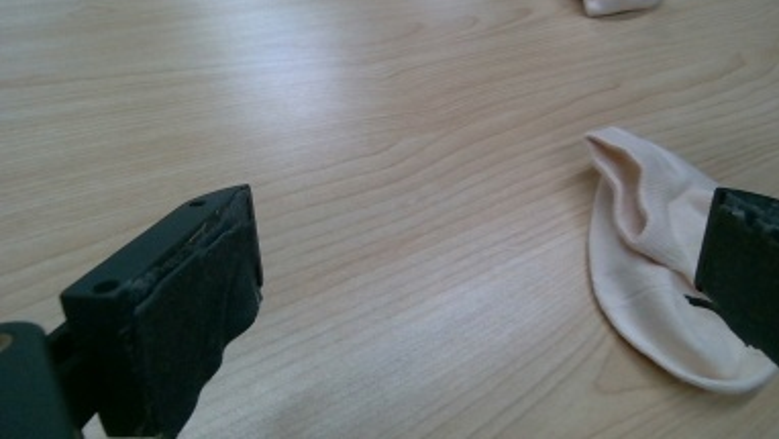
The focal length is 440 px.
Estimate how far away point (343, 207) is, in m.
0.176
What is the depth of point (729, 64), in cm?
32.2
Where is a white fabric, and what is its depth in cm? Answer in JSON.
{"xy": [653, 201], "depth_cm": 17.8}
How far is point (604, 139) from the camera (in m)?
0.197
